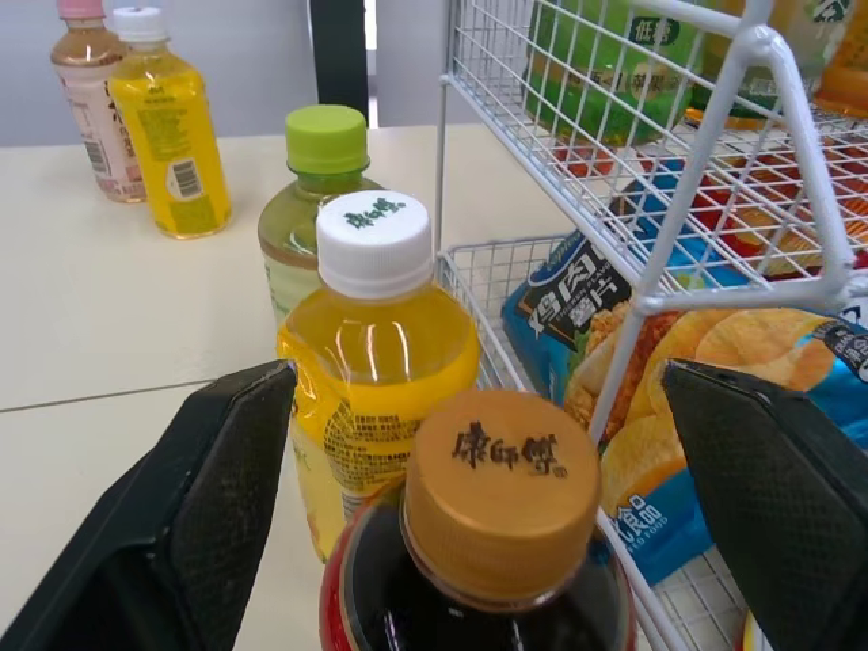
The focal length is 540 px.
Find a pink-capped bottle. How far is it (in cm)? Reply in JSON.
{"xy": [86, 57], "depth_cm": 39.3}
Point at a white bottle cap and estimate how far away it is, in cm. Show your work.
Location: (375, 251)
Edges: (317, 249), (429, 241)
Size in the image = sqrt((429 - 317)^2 + (249 - 241)^2) = 112 px
True size ≈ 2.6 cm
Depth = focal length * true size / size in the image = 540 * 2.6 / 112 = 12.5 cm
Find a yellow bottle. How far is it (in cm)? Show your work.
Location: (158, 91)
Edges: (130, 132), (206, 107)
Size in the image = sqrt((206 - 130)^2 + (132 - 107)^2) = 80 px
True size ≈ 5.4 cm
Depth = focal length * true size / size in the image = 540 * 5.4 / 80 = 36.5 cm
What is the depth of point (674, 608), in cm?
21.9
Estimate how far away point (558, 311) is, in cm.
26.9
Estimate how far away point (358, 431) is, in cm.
14.1
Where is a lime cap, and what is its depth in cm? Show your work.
Location: (327, 134)
Edges: (286, 142), (365, 136)
Size in the image = sqrt((365 - 286)^2 + (142 - 136)^2) = 79 px
True size ≈ 2.8 cm
Depth = focal length * true size / size in the image = 540 * 2.8 / 79 = 19.1 cm
